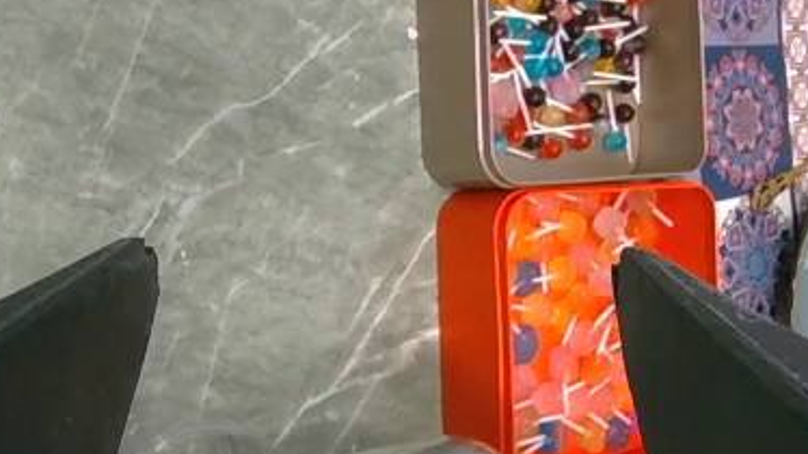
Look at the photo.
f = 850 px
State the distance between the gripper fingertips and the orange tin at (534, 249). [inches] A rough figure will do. 15 inches
